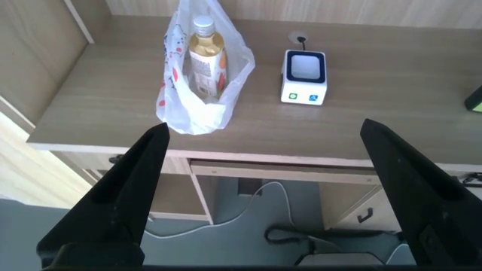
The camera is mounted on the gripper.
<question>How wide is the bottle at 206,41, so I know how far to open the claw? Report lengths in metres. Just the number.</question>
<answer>0.070</answer>
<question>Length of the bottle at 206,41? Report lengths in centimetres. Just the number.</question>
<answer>17.1</answer>
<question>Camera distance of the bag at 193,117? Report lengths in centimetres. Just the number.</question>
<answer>48.1</answer>
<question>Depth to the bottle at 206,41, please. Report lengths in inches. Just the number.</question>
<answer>18.6</answer>
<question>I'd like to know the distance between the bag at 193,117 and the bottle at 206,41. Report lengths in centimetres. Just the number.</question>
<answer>14.4</answer>
